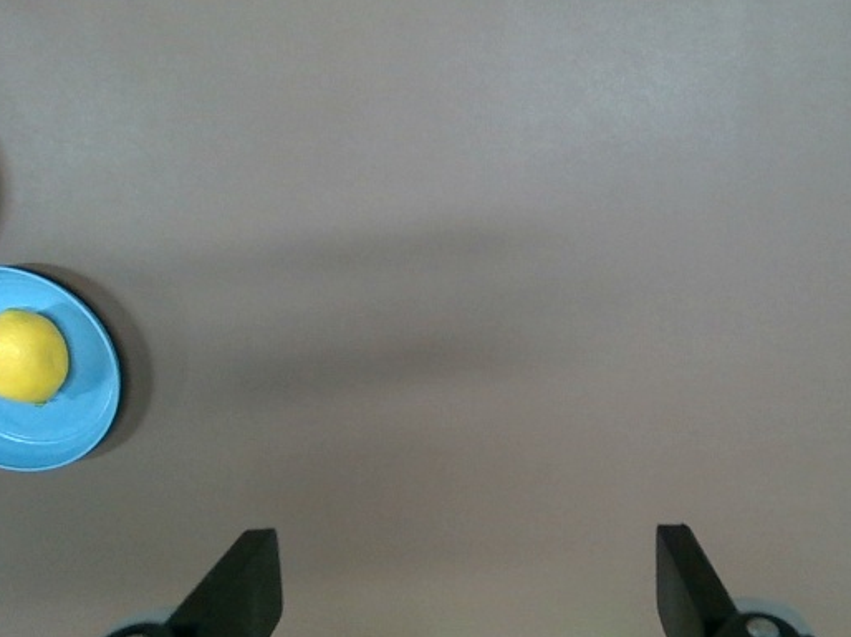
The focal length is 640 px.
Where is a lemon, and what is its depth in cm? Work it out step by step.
Pixel: (20, 354)
Opposite edges: (24, 310), (24, 402)
Size in pixels = 402 - 310 = 92 px
Physical size: about 8.2 cm
Depth = focal length * physical size / size in pixels = 640 * 8.2 / 92 = 57.0 cm
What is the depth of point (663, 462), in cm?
61.1
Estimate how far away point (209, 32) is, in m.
0.529
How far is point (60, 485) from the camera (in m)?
0.631
